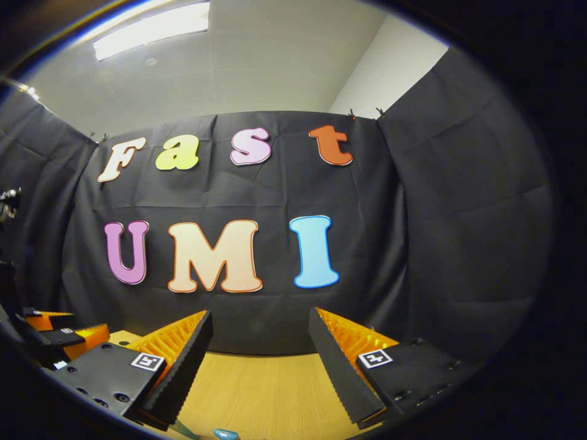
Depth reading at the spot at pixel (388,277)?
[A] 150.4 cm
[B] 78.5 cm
[B]

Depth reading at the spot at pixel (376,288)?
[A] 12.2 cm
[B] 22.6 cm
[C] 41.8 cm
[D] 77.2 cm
[D]

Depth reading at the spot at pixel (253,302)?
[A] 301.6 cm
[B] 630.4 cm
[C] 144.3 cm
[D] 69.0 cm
[D]

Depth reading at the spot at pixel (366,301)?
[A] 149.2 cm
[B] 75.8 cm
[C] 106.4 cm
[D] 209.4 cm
[B]

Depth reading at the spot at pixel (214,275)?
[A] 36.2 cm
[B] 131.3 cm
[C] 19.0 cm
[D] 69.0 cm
[D]

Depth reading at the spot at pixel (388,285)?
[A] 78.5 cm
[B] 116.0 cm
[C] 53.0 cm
[A]

